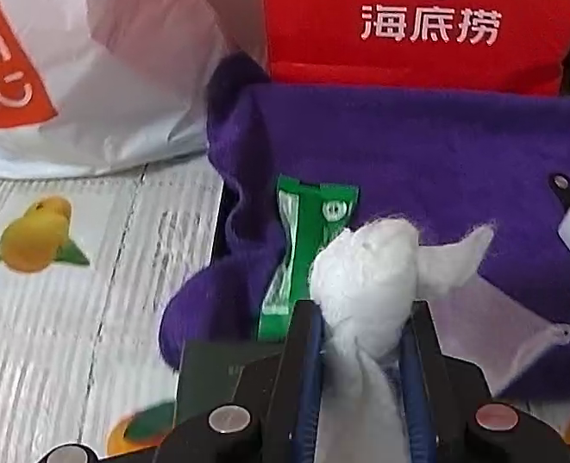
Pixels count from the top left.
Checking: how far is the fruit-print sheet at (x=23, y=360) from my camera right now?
293 millimetres
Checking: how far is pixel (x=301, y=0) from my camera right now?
326 millimetres
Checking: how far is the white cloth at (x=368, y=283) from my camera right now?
110 millimetres
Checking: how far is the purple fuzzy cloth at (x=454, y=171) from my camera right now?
361 millimetres
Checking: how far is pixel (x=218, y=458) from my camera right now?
72 millimetres
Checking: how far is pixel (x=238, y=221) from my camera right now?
306 millimetres
